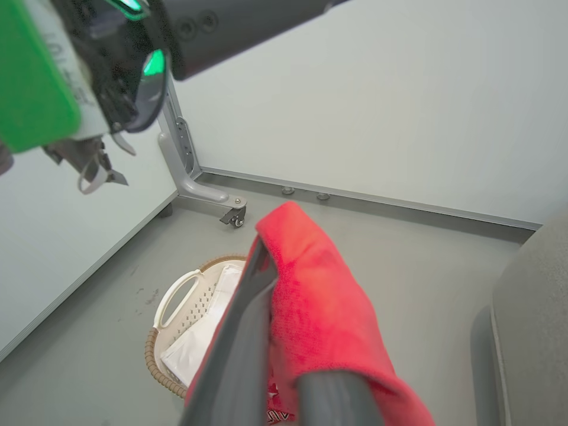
3D dist the partition panel at 367,118 to the point at 481,53	216 millimeters
white liner visible	yes
camera depth of the point at 17,79	59 millimeters
